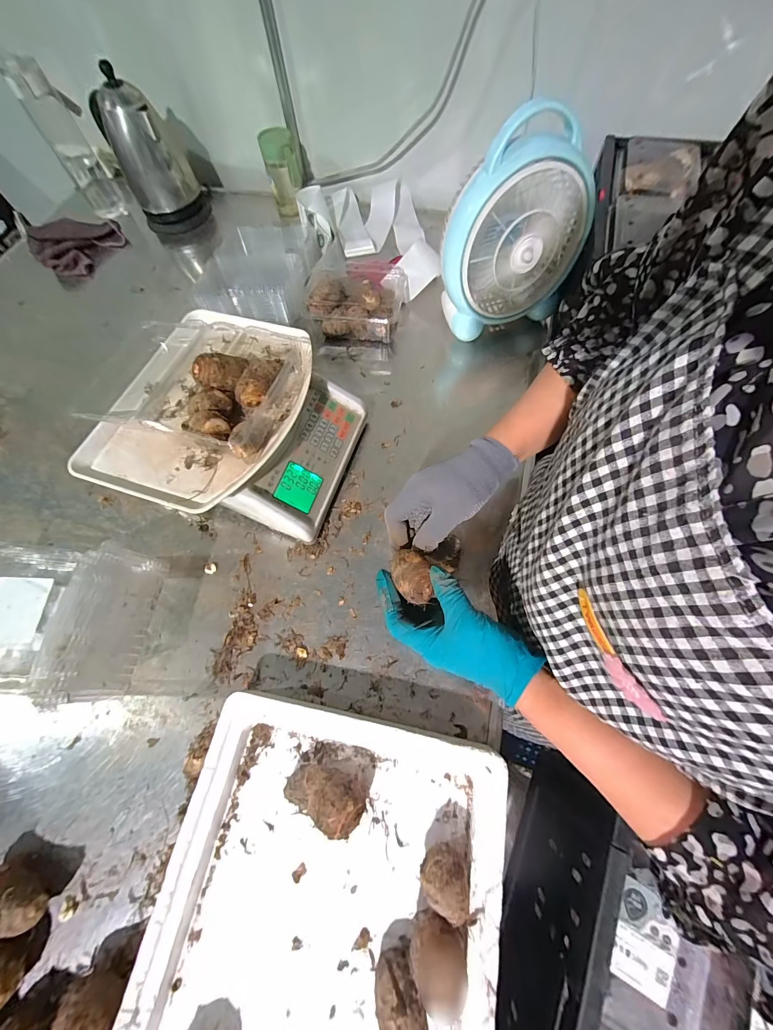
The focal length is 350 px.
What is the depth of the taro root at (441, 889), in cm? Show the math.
Opposite edges: (451, 842), (453, 926)
True span ≈ 7.7 cm
Span in pixels = √((453 − 451)² + (926 − 842)²) = 84 px
Distance from the camera = focal length × true span / span in pixels = 350 × 7.7 / 84 = 32.1 cm
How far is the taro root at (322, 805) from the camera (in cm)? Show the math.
Opposite edges: (297, 767), (358, 825)
True span ≈ 8.1 cm
Span in pixels = √((358 − 297)² + (825 − 767)²) = 84 px
Distance from the camera = focal length × true span / span in pixels = 350 × 8.1 / 84 = 33.8 cm
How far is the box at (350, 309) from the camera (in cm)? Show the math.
Opposite edges: (306, 304), (406, 304)
True span ≈ 18.7 cm
Span in pixels = 406 − 306 = 100 px
Distance from the camera = focal length × true span / span in pixels = 350 × 18.7 / 100 = 65.5 cm
